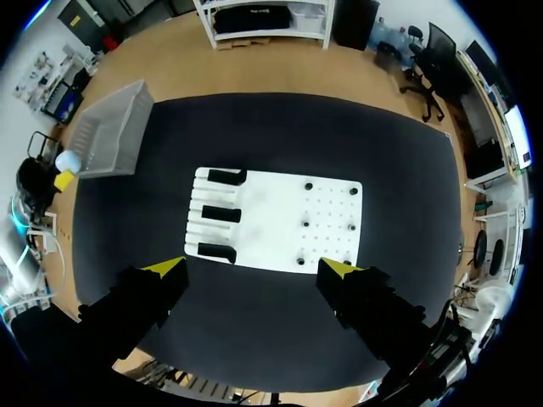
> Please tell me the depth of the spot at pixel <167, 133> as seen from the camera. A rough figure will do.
34 cm.
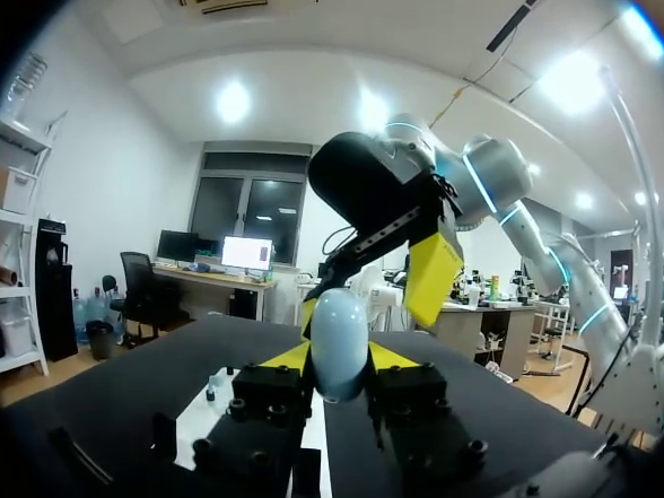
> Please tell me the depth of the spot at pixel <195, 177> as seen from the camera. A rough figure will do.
285 cm.
